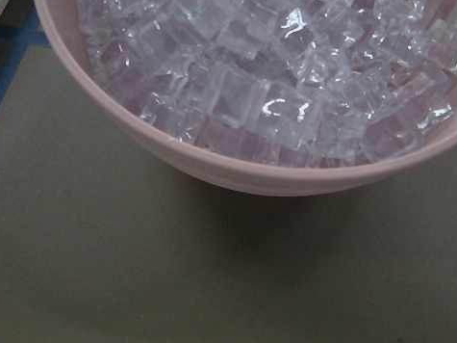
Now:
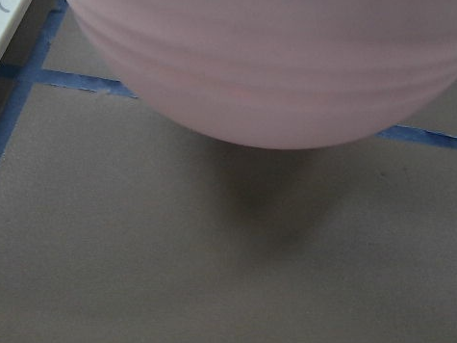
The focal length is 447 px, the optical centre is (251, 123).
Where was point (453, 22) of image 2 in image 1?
moved
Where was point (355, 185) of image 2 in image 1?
hidden
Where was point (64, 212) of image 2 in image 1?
[56, 164]
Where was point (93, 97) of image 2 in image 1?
hidden
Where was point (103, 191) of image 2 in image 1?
[92, 146]
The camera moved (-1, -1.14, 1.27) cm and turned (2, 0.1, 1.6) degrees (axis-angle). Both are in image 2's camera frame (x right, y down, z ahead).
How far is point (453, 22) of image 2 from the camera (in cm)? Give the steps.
Match in image 1: it moved, so can't triangulate
Depth by eye ≈ 12.5 cm
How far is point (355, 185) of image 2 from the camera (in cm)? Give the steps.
Match in image 1: hidden, so can't triangulate
Depth by eye ≈ 23.9 cm
